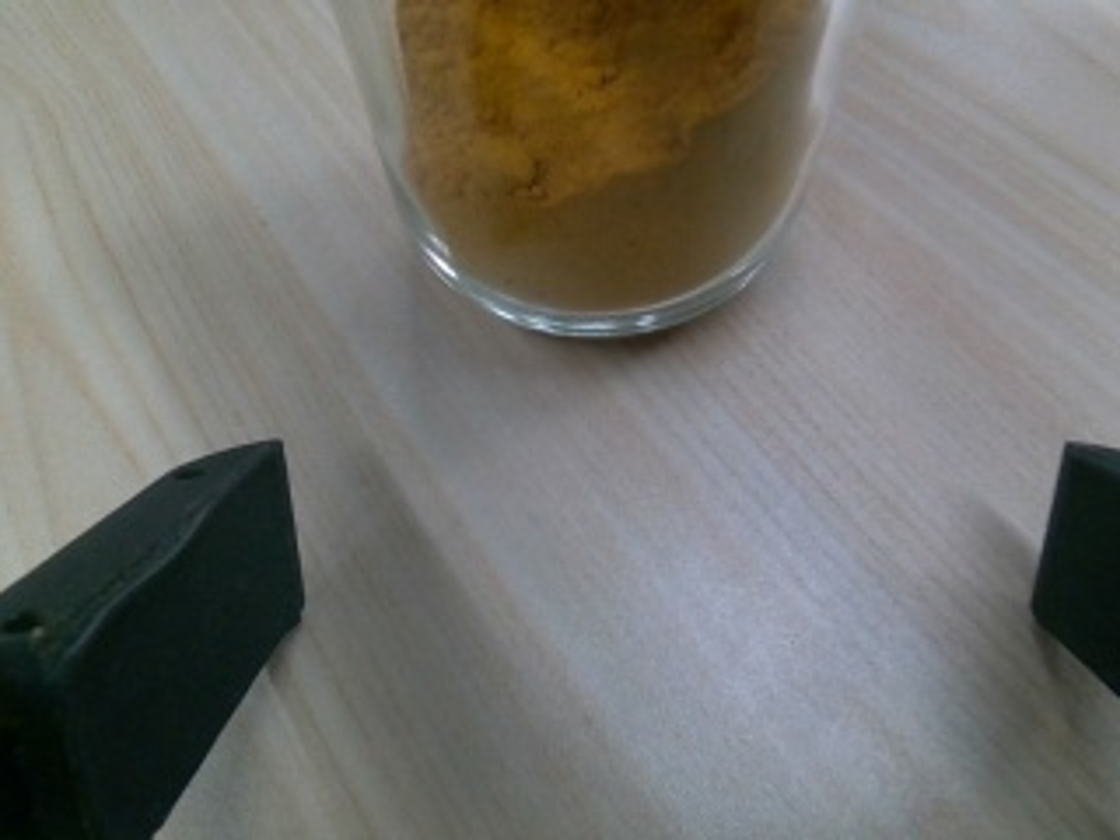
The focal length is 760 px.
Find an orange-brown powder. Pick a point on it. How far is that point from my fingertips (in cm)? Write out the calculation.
Where the fingertips would meet: at (657, 464), depth ≈ 11.2 cm
Orange-brown powder: at (610, 131), depth ≈ 10.5 cm
Forward = object depth − fingertip depth = 10.5 − 11.2 = -0.7 cm
Right of the fingertips ≈ -0.7 cm
Down from the fingertips ≈ -4.6 cm
Straight-line distance = √(forward² + right² + down²) = √((-0.7)² + (-0.7)² + (-4.6)²) = 4.7 cm
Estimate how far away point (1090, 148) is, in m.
0.17
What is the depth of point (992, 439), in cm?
13.7
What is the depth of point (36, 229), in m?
0.17
